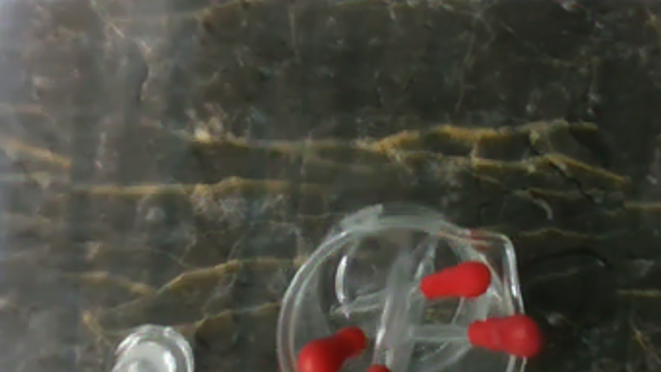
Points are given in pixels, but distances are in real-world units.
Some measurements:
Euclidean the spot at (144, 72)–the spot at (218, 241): 84 millimetres.
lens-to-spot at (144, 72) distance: 405 millimetres.
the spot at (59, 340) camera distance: 416 millimetres.
